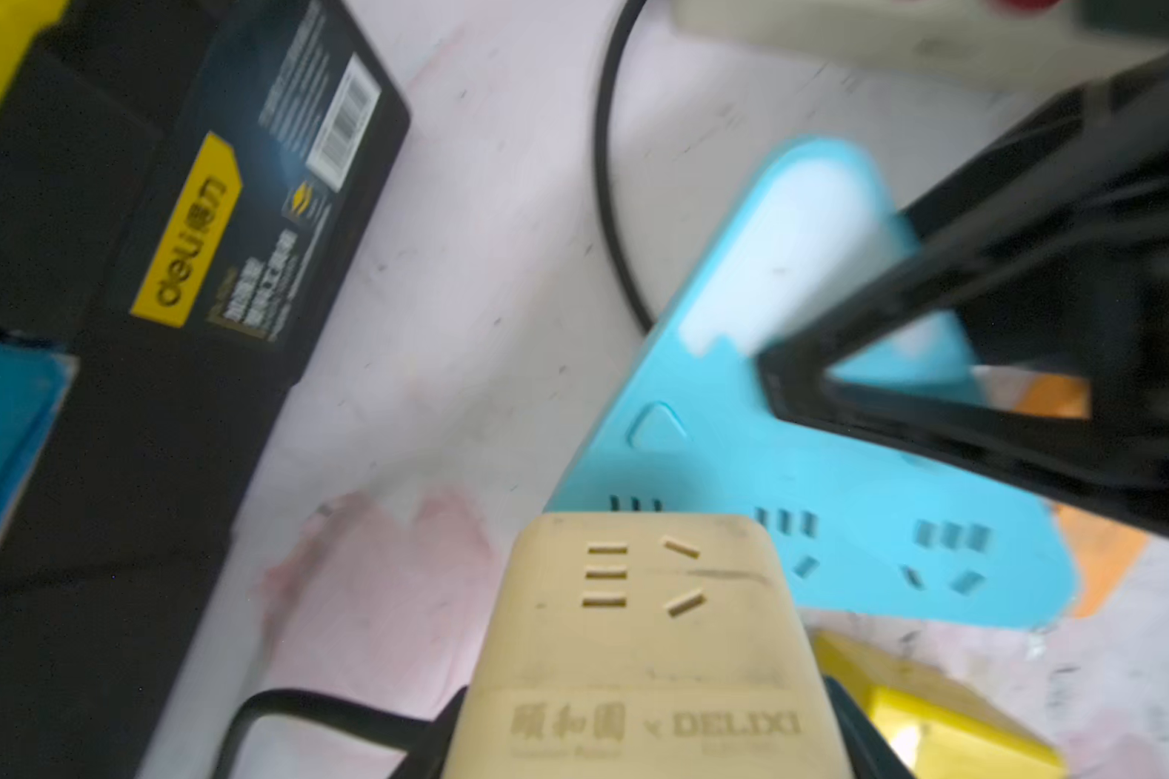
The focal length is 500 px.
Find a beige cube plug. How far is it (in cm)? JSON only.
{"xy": [647, 760], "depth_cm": 6.4}
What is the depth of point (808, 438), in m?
0.13
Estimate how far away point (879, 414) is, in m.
0.11
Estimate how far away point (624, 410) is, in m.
0.13
